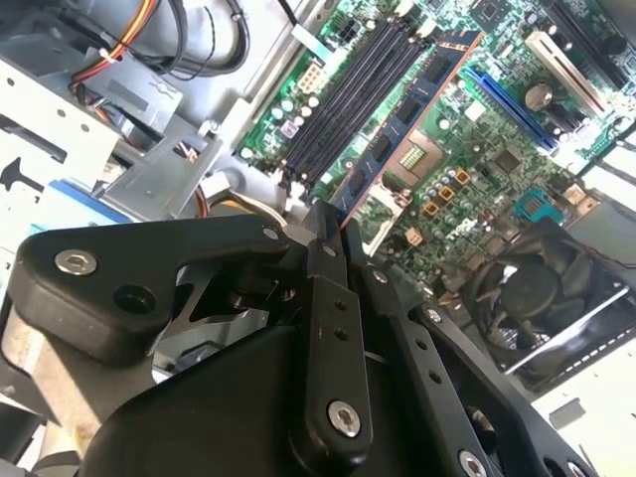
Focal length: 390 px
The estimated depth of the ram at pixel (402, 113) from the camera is 15 cm.
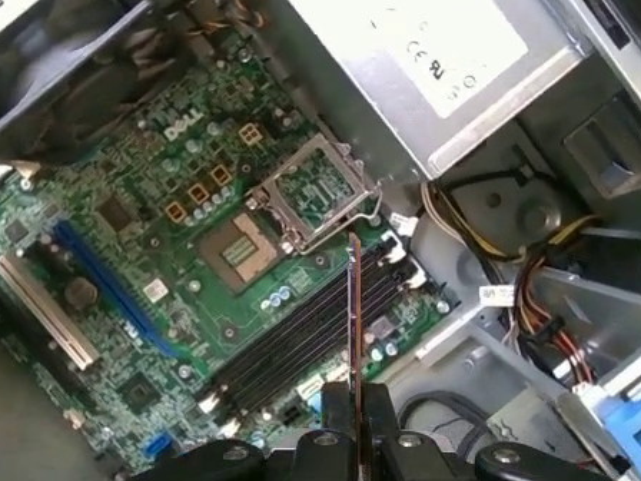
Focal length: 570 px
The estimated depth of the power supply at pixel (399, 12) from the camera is 22 cm.
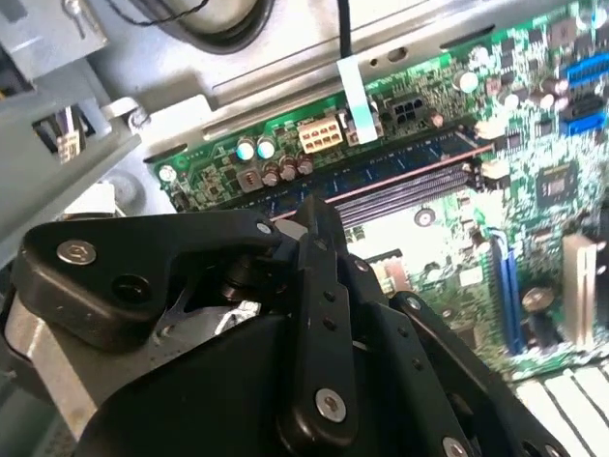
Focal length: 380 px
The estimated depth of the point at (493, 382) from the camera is 9 cm.
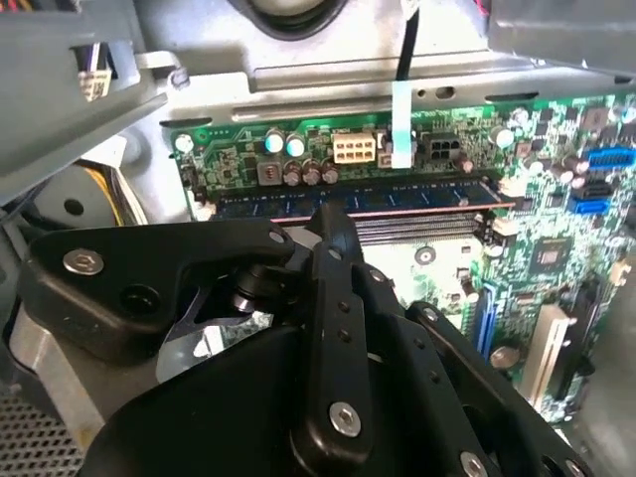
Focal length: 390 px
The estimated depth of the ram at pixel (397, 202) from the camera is 18 cm.
